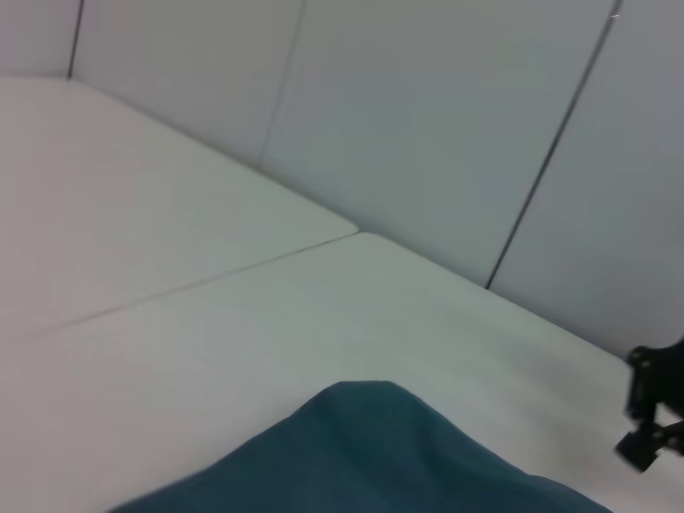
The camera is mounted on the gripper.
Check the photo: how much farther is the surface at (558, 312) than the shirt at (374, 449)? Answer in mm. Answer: 380 millimeters
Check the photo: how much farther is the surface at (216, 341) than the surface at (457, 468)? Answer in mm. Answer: 72 millimeters
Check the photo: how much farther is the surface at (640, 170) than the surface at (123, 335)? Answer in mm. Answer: 259 millimeters
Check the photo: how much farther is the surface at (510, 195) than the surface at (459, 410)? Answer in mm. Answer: 265 millimeters
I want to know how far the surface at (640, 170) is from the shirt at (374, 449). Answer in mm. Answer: 492 millimeters
